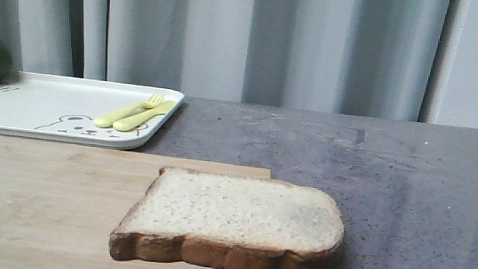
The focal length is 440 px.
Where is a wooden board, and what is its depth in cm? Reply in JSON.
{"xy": [58, 252], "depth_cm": 25.7}
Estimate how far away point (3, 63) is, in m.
0.626
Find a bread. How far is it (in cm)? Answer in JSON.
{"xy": [235, 220], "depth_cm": 27.9}
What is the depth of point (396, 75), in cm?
72.0
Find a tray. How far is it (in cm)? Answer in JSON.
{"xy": [41, 107], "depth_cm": 55.7}
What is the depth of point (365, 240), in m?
0.340
